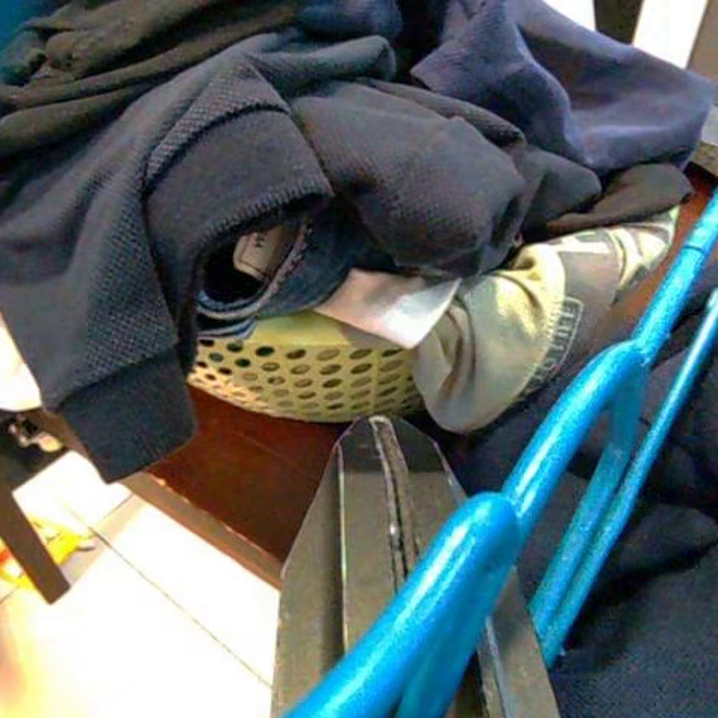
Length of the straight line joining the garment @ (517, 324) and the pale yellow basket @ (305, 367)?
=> 3.1 inches.
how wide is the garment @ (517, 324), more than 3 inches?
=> No.
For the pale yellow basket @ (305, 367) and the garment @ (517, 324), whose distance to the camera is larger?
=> The pale yellow basket.
